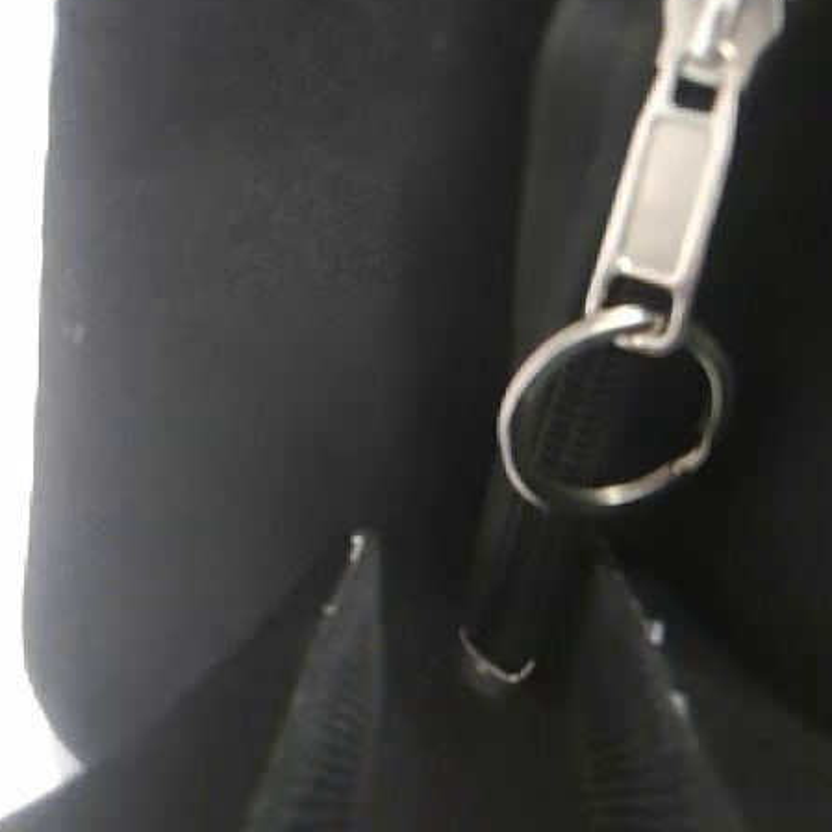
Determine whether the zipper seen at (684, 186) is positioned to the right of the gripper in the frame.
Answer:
yes
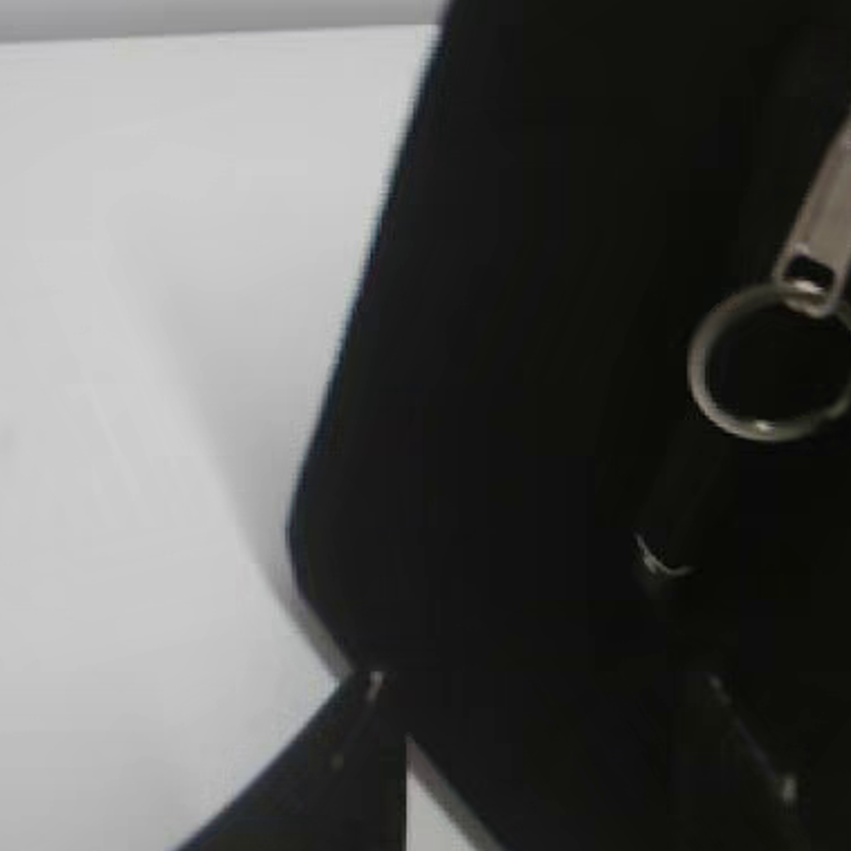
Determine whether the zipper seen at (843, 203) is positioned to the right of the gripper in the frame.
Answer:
yes
